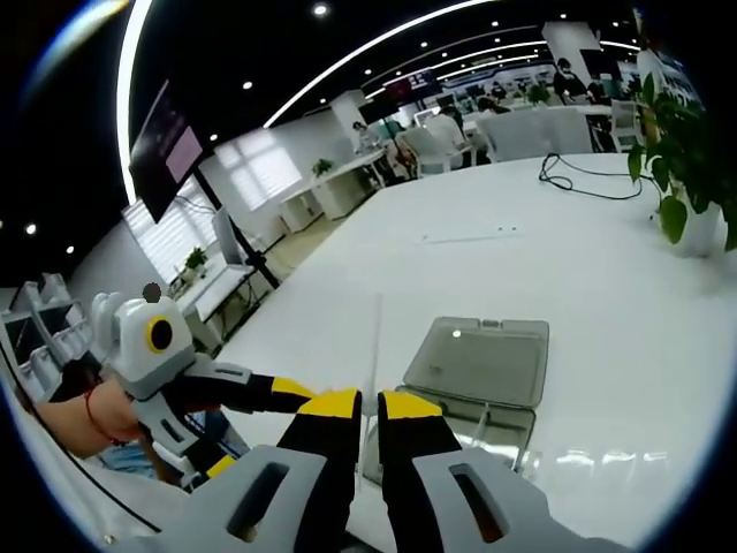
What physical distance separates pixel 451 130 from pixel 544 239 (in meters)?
1.775

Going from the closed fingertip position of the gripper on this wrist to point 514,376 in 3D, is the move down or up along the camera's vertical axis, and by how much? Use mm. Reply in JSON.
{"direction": "down", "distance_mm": 41}

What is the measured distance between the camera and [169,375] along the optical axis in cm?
13.4

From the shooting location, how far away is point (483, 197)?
648 millimetres

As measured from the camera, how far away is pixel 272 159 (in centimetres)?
476.9

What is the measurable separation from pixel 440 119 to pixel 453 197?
1415 millimetres

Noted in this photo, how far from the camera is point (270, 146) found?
4713mm

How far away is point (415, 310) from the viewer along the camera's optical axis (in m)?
0.422

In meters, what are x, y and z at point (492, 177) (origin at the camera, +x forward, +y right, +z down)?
(0.744, 0.445, -0.377)

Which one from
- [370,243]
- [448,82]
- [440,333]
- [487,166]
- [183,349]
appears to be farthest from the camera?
[448,82]

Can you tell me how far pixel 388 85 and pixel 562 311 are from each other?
2.791 m

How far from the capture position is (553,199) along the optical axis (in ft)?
1.536

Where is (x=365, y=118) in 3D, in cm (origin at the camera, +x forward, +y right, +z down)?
(318.8, -5.4, -256.2)

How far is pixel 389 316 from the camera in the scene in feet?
1.451

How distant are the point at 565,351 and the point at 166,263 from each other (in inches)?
202.06

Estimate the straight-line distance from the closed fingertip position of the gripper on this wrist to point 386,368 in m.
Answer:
0.237

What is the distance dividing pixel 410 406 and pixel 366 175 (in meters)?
4.646

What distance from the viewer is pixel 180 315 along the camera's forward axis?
0.497 ft

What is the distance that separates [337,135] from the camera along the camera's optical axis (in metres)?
5.926

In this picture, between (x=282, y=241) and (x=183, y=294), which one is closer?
(x=183, y=294)

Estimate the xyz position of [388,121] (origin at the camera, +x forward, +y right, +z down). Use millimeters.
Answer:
(3080, 293, -2410)

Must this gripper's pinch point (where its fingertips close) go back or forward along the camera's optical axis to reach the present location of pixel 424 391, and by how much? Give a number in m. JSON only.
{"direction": "forward", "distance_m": 0.127}

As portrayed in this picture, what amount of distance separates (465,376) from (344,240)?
2.325ft

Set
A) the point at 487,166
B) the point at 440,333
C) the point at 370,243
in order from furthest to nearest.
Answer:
1. the point at 487,166
2. the point at 370,243
3. the point at 440,333

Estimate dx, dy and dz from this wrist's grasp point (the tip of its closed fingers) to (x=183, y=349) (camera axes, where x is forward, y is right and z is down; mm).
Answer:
(25, -154, -7)

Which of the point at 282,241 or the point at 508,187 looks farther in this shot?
the point at 282,241

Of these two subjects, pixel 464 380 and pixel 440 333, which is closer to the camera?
pixel 464 380
